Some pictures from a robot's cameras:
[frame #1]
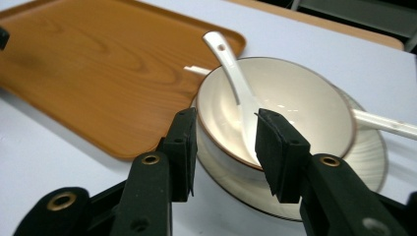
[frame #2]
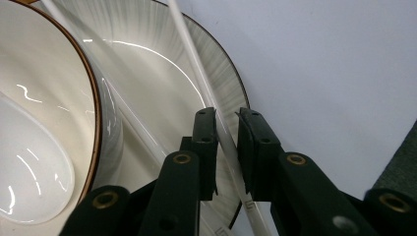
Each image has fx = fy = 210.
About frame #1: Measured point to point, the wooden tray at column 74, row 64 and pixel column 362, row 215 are 13.1in apart.
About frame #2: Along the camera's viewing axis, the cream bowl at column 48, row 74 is 4.3in out.
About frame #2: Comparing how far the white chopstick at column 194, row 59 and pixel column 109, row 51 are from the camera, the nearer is the white chopstick at column 194, row 59.
